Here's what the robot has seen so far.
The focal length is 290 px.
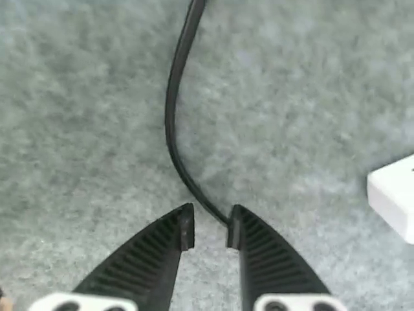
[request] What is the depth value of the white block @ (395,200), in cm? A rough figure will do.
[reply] Maybe 12 centimeters.
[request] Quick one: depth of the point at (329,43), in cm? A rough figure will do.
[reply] 11 centimeters.
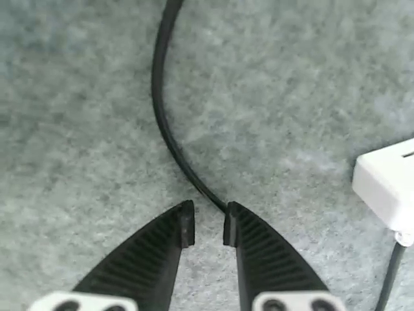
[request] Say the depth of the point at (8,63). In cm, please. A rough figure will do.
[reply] Maybe 8 centimeters.
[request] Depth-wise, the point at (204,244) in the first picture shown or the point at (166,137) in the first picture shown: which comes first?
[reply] That would be the point at (166,137) in the first picture shown.
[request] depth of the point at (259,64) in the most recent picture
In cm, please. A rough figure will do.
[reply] About 10 centimeters.
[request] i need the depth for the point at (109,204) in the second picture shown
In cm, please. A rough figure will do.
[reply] Close to 11 centimeters.
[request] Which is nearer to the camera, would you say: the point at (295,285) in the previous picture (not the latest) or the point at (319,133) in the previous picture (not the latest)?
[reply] The point at (295,285) in the previous picture (not the latest) sits closer.
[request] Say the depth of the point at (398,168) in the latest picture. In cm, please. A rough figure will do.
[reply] The depth is 12 centimeters.
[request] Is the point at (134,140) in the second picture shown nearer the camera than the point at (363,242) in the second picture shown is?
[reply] Yes.
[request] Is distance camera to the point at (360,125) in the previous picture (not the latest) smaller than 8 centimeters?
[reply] No.
